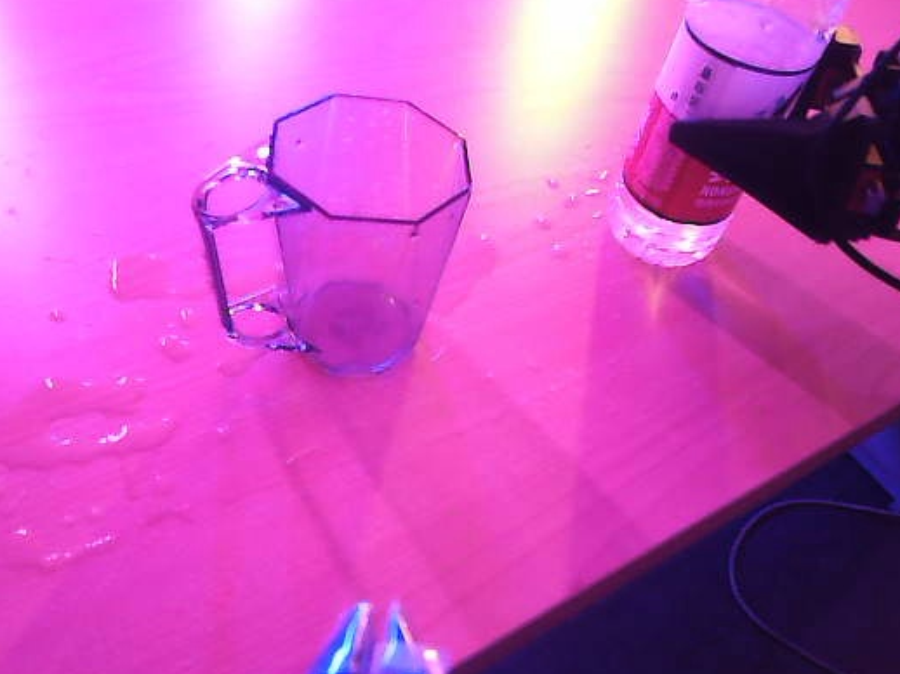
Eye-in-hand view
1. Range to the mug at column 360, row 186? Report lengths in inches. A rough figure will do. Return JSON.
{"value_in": 14}
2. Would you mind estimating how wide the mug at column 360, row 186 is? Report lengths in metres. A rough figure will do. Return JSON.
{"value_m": 0.10}
